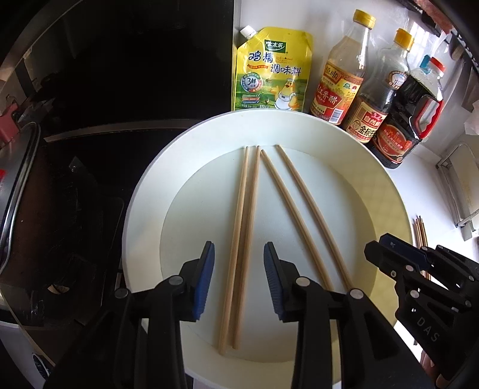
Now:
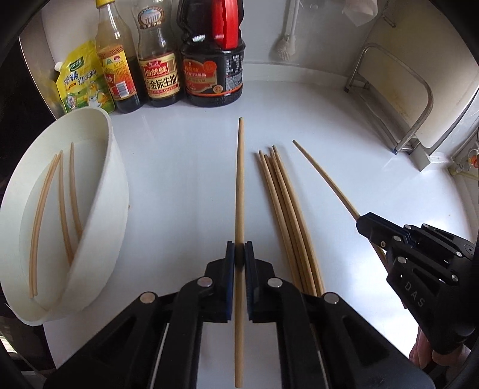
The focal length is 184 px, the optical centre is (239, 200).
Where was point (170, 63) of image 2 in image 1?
[382, 121]
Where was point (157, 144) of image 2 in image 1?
hidden
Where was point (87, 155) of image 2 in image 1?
[316, 177]
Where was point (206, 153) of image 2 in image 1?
hidden
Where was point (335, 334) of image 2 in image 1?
on the gripper
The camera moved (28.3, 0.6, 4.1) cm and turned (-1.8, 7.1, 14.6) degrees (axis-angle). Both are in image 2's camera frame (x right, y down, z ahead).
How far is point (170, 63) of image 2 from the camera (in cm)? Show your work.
In image 1: (382, 121)
Lens distortion: too large to triangulate
Depth ≈ 20.6 cm
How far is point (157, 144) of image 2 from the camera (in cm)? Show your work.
In image 1: hidden, so can't triangulate
Depth ≈ 23.3 cm
